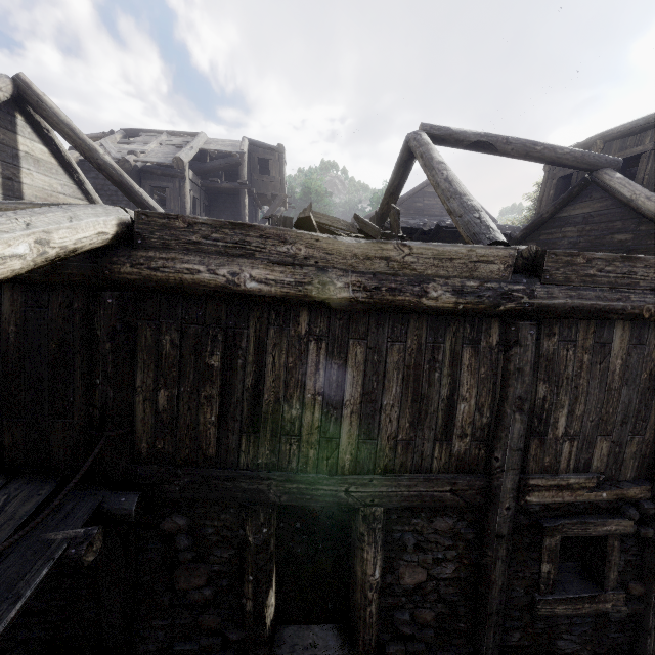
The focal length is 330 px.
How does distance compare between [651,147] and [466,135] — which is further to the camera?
[651,147]

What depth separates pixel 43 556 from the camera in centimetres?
290

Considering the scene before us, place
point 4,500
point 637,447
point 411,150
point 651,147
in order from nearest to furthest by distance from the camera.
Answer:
1. point 4,500
2. point 637,447
3. point 411,150
4. point 651,147

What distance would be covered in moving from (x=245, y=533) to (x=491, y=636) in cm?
372

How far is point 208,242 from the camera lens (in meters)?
3.55

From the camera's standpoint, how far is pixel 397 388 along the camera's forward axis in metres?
4.02

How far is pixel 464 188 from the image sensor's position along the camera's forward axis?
216 inches

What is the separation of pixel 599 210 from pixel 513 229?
1446cm

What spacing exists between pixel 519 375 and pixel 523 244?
8.49m

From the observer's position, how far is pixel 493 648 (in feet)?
14.9

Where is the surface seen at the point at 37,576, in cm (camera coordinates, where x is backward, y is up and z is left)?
(-273, -207, 242)

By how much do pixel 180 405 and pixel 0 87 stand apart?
27.3 feet

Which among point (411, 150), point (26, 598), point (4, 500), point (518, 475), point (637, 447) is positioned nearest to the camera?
point (26, 598)

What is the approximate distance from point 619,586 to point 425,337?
187 inches

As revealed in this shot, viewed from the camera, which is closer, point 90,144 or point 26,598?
point 26,598

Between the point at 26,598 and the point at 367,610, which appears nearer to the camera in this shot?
the point at 26,598

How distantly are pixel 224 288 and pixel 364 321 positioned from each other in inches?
64.5

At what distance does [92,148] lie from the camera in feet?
26.5

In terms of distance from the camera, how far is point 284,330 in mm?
3811

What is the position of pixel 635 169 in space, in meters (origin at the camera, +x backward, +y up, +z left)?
(-13.50, 6.52, -12.68)

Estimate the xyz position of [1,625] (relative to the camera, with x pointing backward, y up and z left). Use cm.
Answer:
(-237, -216, 236)

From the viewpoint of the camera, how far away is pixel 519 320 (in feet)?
13.1

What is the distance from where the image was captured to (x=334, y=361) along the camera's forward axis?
12.9 feet
